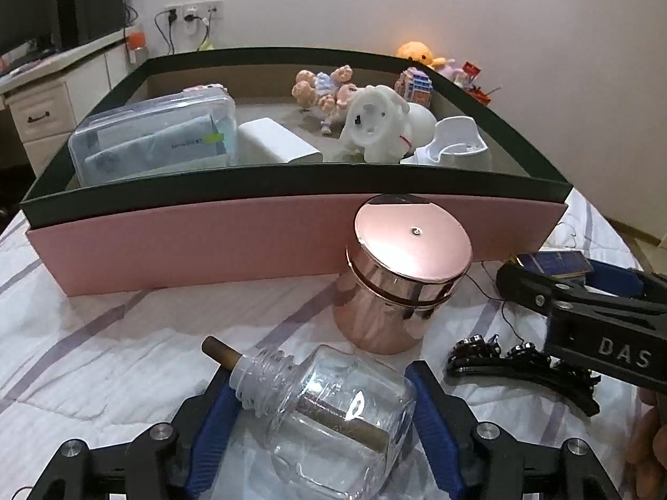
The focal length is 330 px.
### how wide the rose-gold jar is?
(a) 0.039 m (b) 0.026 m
a

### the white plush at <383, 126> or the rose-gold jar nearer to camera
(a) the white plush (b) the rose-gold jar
b

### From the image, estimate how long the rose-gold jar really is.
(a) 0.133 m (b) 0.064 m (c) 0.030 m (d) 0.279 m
b

